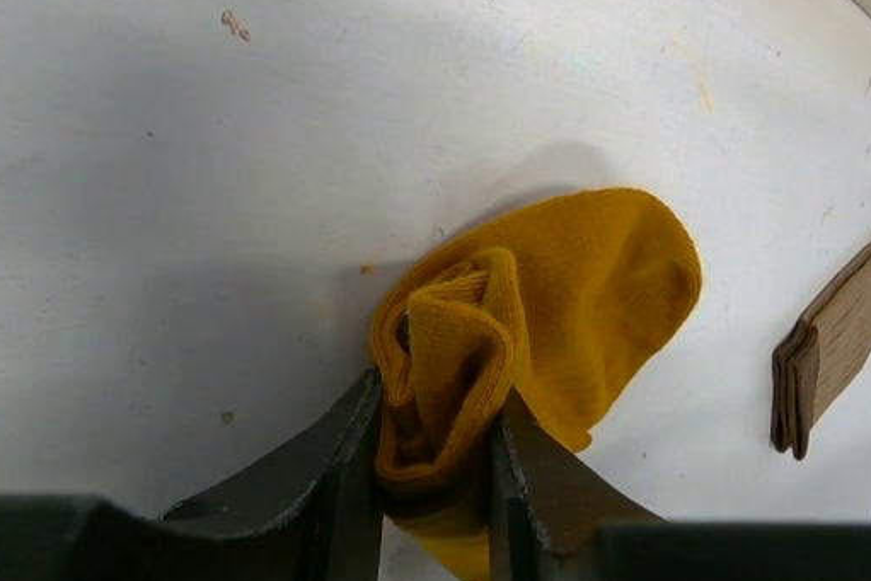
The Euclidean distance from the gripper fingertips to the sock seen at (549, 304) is 3.8 centimeters.
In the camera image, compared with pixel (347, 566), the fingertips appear higher.
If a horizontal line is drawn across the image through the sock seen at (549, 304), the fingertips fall below it.
